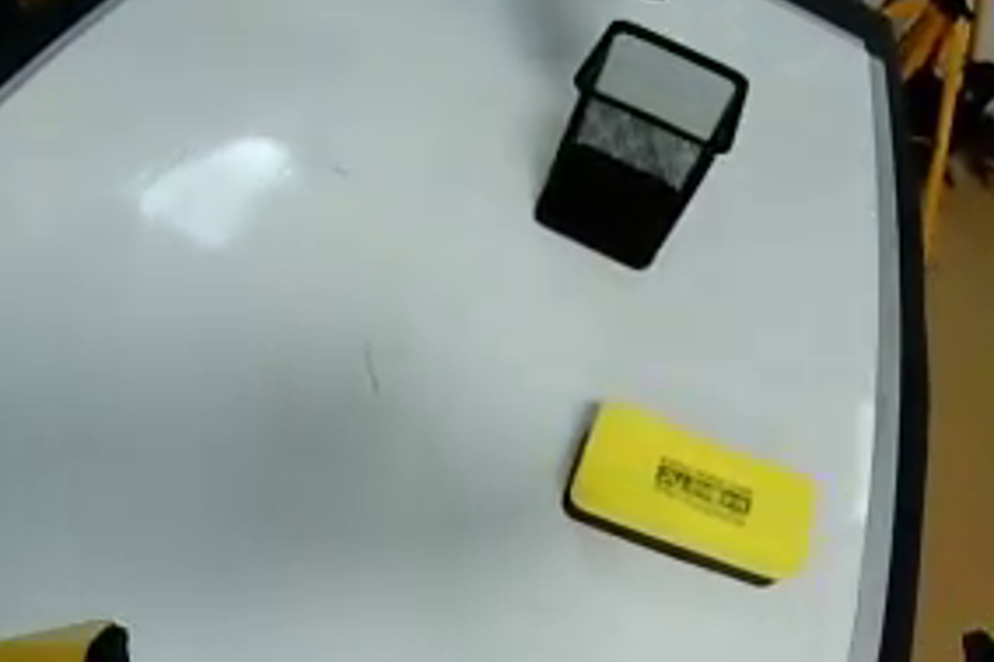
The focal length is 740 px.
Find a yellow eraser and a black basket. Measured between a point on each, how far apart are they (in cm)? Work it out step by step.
Yellow eraser: pixel (656, 481), depth ≈ 30.4 cm
Black basket: pixel (635, 120), depth ≈ 32.8 cm
Difference across the image ≈ 15.9 cm
Depth difference = 32.8 − 30.4 = 2.4 cm
Straight-line distance = √(difference across the image² + depth difference²) = √(15.9² + 2.4²) = 16.1 cm
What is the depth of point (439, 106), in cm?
44.0
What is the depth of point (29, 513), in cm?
24.7
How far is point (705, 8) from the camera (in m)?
0.602
